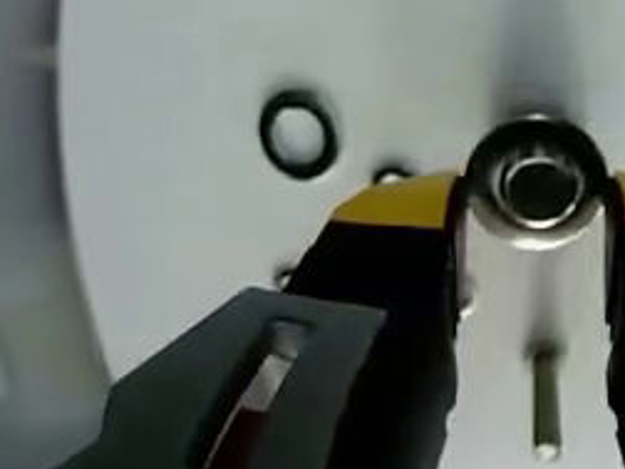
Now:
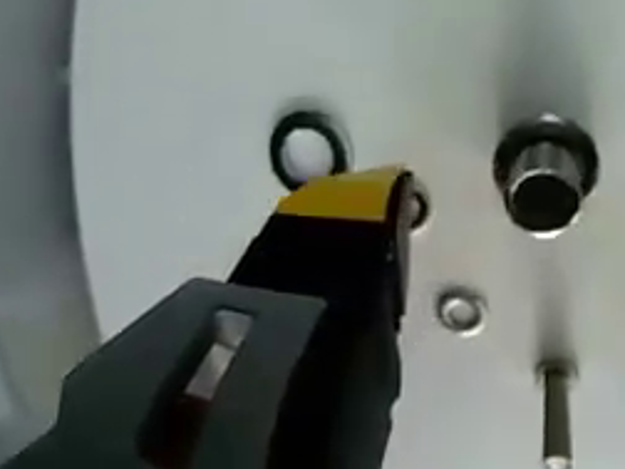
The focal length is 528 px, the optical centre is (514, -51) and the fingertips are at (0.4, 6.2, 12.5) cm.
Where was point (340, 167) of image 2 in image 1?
[331, 147]
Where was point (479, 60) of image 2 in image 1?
[470, 44]
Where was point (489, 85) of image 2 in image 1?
[480, 70]
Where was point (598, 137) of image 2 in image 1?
[592, 129]
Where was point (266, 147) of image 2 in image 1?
[255, 127]
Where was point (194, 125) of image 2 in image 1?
[184, 105]
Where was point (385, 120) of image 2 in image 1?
[374, 102]
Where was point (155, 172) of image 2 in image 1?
[147, 155]
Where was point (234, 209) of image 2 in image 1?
[226, 193]
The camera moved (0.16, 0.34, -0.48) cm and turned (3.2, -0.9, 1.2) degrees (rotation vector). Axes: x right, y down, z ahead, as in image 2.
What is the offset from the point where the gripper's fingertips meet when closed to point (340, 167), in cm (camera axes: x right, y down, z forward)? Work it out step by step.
In image 1: (331, 147)
Lens distortion: too large to triangulate
Depth ≈ 17.8 cm
Right of the camera ≈ -6.5 cm
Down from the camera ≈ 8.2 cm
Offset = (right, down, depth) - fingertips = (-6.5, 8.2, 17.8) - (0.4, 6.2, 12.5) = (-6.9, 2.0, 5.3) cm
Would closing now pinch that exact spot? no
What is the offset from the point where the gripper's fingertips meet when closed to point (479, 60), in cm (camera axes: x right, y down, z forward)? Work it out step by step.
In image 1: (470, 44)
Lens distortion: too large to triangulate
Depth ≈ 18.6 cm
Right of the camera = (x - centre x) × depth / focal length = (479 - 514) × 18.6 / 528 = -1.2 cm
Down from the camera = (y - centre y) × depth / focal length = (60 - (-51)) × 18.6 / 528 = 3.9 cm
Offset = (right, down, depth) - fingertips = (-1.2, 3.9, 18.6) - (0.4, 6.2, 12.5) = (-1.6, -2.3, 6.1) cm
Would closing now pinch that exact spot? no
